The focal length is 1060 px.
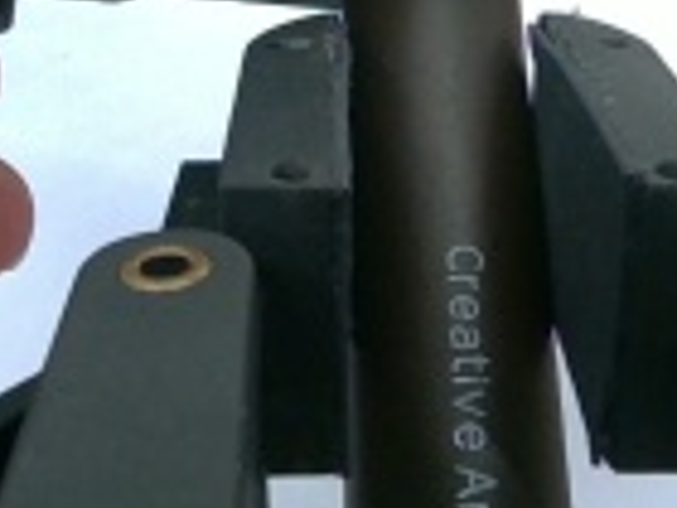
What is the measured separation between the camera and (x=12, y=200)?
13.7 cm

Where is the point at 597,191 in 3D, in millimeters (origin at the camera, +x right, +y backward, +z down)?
(20, -82, -5)

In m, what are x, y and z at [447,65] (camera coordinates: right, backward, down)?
(0.010, -0.095, -0.017)

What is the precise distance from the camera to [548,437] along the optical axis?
88 mm

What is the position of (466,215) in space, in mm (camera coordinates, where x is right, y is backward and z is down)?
(11, -92, -4)

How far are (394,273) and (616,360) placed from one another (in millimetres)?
20

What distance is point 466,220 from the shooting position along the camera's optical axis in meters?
0.092

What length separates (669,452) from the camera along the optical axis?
8.5cm

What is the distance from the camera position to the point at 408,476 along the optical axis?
0.277ft

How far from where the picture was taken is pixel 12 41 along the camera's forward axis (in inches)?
15.60

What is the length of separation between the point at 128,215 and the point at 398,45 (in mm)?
209

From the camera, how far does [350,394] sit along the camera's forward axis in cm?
8.9

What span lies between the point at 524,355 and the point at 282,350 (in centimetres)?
2.2

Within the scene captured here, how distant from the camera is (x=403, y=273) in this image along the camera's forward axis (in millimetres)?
90

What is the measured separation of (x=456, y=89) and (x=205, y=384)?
44mm

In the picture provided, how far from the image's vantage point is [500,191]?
0.309 ft

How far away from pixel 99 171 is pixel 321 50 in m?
0.232

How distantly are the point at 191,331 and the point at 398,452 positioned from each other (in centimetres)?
2.6
